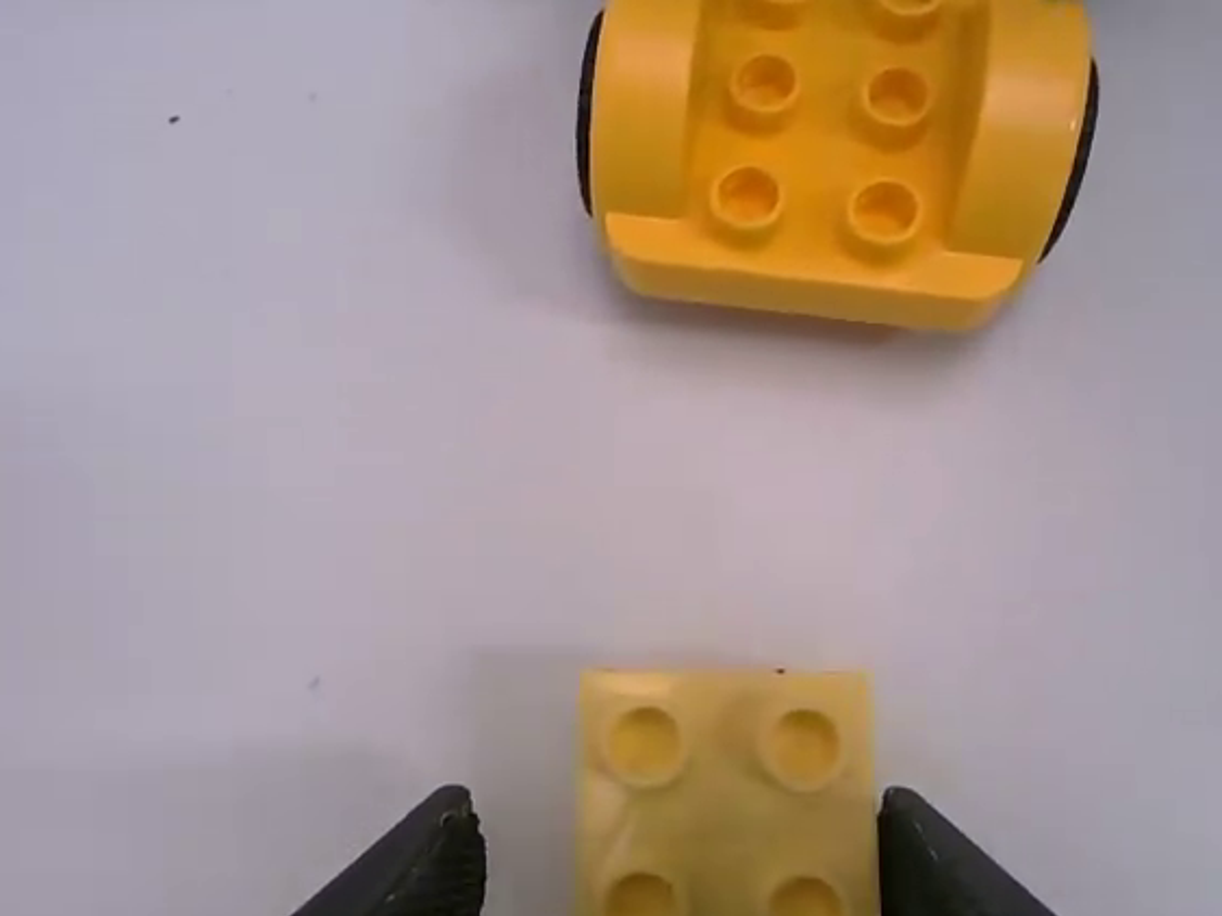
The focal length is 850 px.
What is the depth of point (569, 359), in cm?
12.4
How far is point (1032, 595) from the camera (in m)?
0.11
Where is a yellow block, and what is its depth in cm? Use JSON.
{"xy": [728, 899], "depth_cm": 8.7}
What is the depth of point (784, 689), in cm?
9.2
